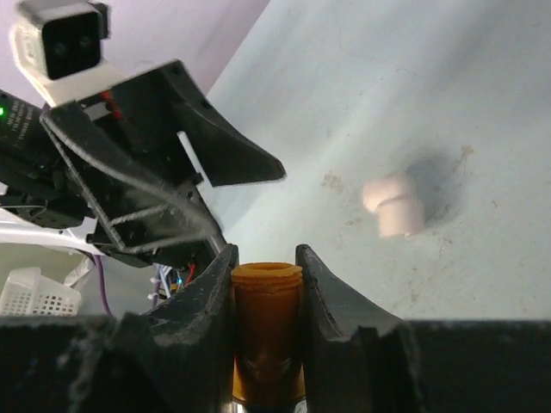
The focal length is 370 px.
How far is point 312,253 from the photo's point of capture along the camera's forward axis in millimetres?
134

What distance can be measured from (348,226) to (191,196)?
6.91 inches

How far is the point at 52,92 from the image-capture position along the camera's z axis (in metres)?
0.24

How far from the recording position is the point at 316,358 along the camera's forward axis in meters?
0.08

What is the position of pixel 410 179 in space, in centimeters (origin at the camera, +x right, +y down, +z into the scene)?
(13.1, -2.6, 36.2)

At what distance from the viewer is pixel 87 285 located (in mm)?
812

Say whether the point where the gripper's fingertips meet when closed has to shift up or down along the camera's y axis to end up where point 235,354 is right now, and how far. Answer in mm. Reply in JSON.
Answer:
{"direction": "down", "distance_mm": 28}

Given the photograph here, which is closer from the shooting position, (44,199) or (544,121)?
(544,121)

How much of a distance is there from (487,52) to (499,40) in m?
0.01

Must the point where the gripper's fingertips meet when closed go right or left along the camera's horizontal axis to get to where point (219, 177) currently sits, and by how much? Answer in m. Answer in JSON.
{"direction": "left", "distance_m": 0.042}

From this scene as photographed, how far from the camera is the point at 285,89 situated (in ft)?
1.80

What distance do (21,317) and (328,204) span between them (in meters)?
0.40

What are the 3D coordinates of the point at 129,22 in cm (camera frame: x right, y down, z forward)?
(-25.2, -31.7, 63.0)

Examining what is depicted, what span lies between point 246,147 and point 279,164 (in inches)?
1.05

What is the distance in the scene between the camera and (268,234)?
474 millimetres

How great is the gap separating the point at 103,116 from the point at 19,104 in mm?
82

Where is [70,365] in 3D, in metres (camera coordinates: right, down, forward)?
(-0.018, 0.014, 0.032)

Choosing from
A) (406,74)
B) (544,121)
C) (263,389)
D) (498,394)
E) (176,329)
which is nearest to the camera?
(498,394)

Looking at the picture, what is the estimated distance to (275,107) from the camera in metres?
0.55

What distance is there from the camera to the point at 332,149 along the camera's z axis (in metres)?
0.44

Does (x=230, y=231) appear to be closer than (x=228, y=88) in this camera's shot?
Yes

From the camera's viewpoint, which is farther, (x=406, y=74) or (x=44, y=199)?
(x=406, y=74)

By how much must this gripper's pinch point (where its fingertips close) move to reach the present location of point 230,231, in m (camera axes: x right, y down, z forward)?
(-0.061, 0.017, 0.379)

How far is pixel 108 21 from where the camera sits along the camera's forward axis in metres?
0.25

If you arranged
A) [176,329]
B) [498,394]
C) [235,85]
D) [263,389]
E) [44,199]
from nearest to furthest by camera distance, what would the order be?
[498,394] < [176,329] < [263,389] < [44,199] < [235,85]

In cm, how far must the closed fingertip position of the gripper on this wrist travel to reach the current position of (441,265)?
22.1

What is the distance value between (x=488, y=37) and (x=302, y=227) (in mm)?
267
